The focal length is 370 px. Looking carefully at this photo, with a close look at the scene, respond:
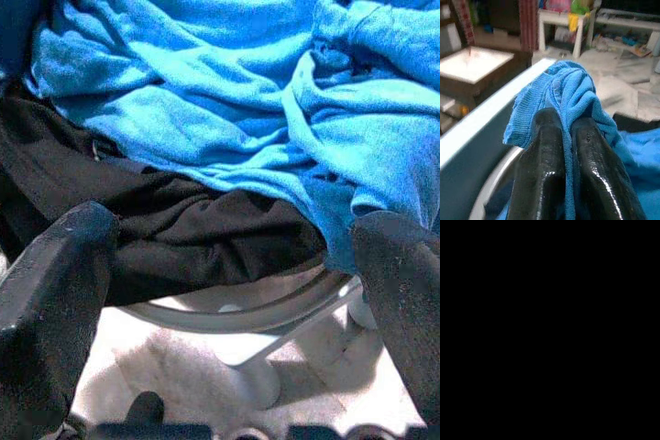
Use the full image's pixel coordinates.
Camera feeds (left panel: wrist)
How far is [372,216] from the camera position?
0.334 feet

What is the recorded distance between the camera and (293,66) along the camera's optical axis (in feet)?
0.673

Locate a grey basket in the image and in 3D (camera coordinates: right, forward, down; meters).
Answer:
(281, 307), at (0.043, 0.261, 0.061)

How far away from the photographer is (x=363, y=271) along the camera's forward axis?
10.0 cm

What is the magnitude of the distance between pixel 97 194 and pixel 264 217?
0.080 meters

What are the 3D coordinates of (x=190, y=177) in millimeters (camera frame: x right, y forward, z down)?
(-16, 194, -22)

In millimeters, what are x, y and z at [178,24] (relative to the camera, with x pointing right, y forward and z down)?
(-24, 209, -111)

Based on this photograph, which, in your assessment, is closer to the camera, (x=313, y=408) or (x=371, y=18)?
(x=371, y=18)

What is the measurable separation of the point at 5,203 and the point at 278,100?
0.535 ft

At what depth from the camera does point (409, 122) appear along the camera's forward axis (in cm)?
14.9

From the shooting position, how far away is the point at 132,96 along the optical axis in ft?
0.685

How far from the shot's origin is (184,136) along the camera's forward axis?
19.5cm

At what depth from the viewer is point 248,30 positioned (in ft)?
0.688

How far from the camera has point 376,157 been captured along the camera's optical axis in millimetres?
145

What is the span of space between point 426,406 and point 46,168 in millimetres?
183

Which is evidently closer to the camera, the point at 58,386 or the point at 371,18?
the point at 58,386

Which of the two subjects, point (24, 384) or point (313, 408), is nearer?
point (24, 384)

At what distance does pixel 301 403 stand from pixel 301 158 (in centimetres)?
60.9
